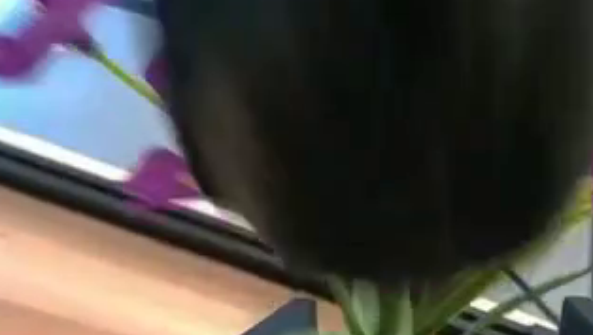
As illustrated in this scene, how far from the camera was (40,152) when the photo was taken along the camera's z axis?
0.43 meters

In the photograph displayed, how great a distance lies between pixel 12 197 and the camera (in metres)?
0.41

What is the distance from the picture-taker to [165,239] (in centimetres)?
40.4

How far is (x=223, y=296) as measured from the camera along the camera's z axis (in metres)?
0.39

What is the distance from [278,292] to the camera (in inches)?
15.43

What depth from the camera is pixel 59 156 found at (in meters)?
0.43

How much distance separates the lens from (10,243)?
39.2 centimetres

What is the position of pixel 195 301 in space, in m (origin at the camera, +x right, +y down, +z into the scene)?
(-0.060, 0.082, 0.380)

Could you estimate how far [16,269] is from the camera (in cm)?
37.9

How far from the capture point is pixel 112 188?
415 mm

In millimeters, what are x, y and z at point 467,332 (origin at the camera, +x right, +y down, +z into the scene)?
(107, 103, 368)

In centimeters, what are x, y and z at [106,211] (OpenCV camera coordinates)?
(-11.7, 2.8, 40.7)
